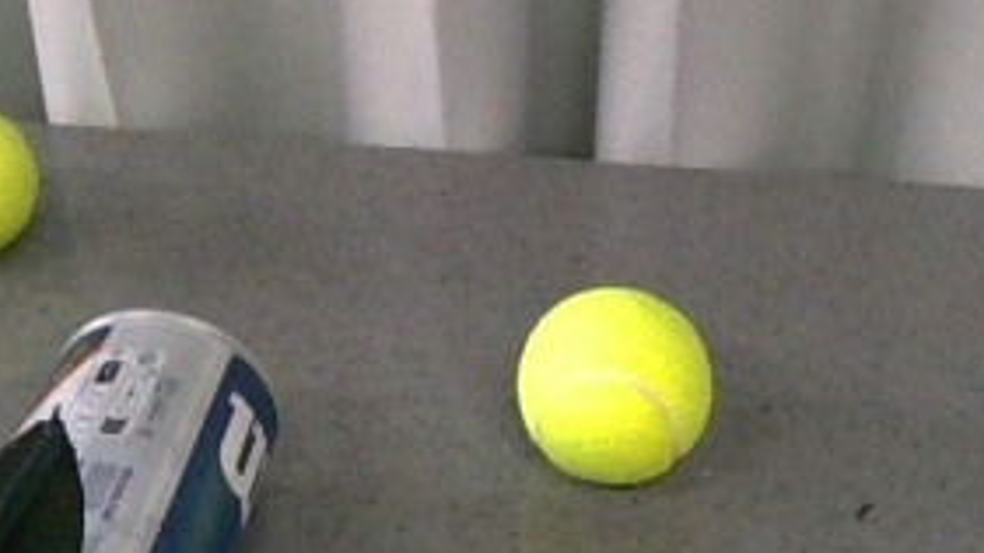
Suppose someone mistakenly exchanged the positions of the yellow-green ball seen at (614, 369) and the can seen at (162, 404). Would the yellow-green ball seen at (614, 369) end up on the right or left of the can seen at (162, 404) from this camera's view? left
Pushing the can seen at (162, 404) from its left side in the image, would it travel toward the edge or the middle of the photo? the middle
